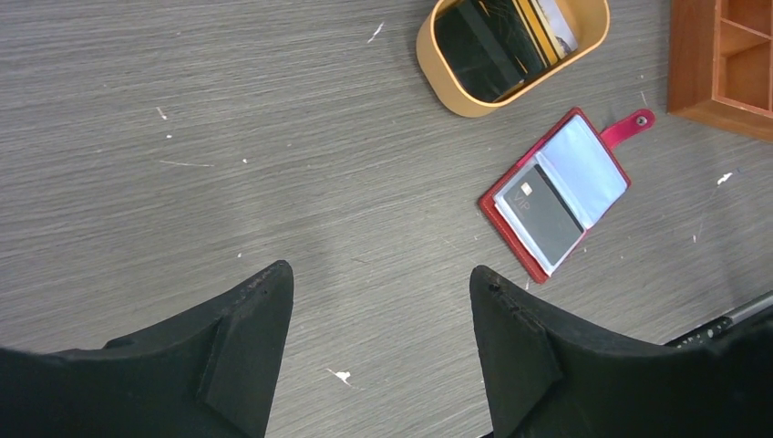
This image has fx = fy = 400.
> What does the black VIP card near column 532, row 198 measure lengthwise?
Estimated 8.7 centimeters.
